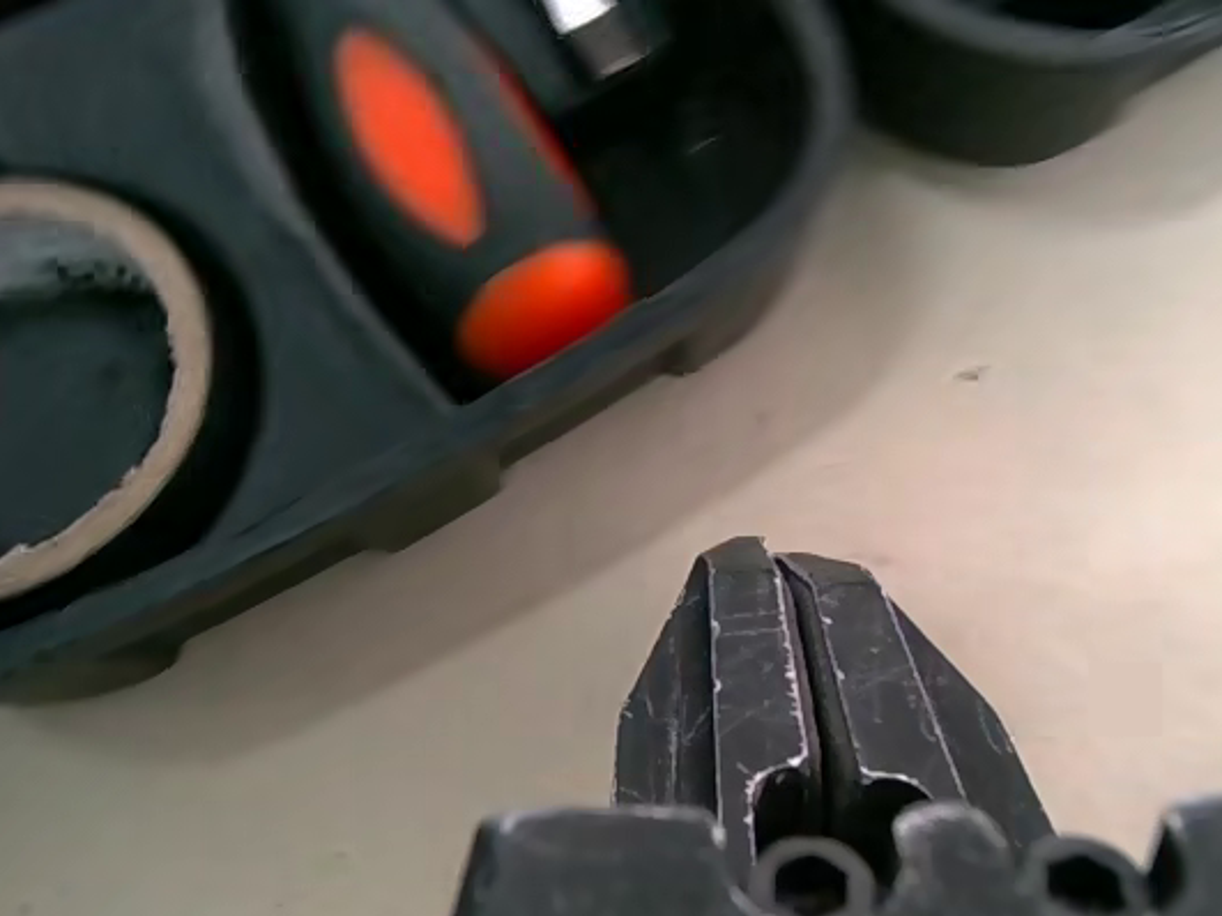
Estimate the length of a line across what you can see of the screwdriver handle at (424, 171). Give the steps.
Physical span ≈ 2.7 cm
Edges: (351, 213), (533, 110)
Apparent span = √((533 - 351)² + (213 - 110)²) = 209 px
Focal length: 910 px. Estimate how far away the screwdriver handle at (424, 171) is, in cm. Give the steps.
Depth = focal length × physical span / apparent span = 910 × 2.7 / 209 = 11.8 cm
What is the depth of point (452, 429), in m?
0.10
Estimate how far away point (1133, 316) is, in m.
0.13
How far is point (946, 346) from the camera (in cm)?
13.2
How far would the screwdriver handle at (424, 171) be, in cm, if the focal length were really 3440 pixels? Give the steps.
Depth = focal length × physical span / apparent span = 3440 × 2.7 / 209 = 44.4 cm
